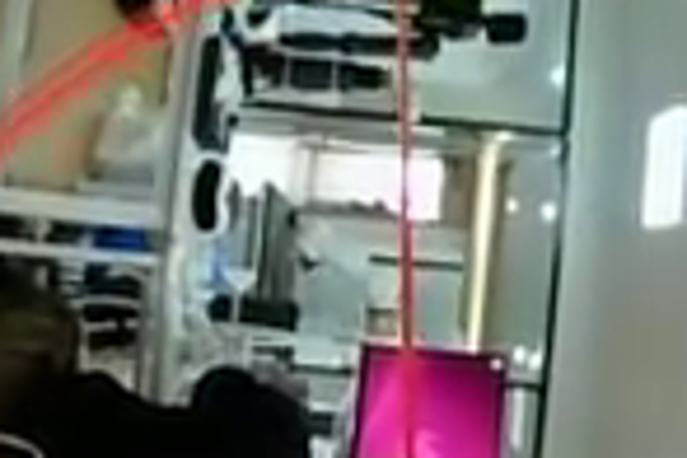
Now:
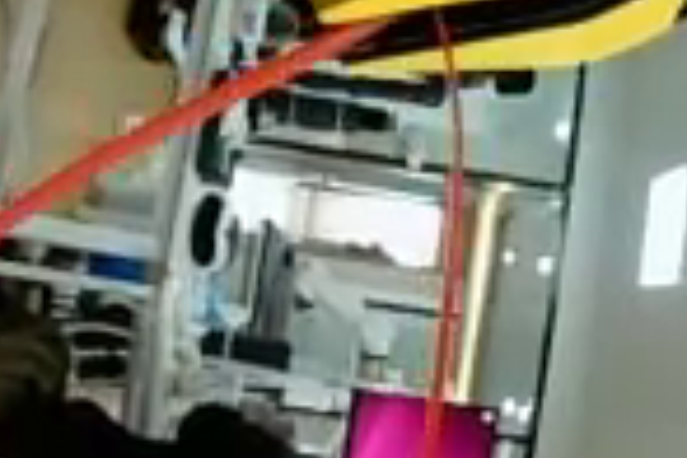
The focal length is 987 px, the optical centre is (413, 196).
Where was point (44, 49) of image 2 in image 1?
[35, 25]
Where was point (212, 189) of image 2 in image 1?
[210, 155]
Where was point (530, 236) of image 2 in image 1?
[531, 183]
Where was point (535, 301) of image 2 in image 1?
[540, 248]
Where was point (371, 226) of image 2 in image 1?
[373, 183]
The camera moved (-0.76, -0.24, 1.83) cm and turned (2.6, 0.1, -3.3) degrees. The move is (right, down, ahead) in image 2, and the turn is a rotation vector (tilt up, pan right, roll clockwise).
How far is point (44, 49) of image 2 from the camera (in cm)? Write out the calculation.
Match in image 1: (35, 25)
Lens distortion: too large to triangulate
Depth ≈ 303.0 cm
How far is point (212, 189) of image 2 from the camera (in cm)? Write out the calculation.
Match in image 1: (210, 155)
Lens distortion: small
Without the rotation = (210, 155) rotated by (-2.6, -0.1, 3.3) degrees = (210, 188)
Shift in x = 210 - 212 = -2 px, too small to triangulate
Depth ≈ 202.7 cm
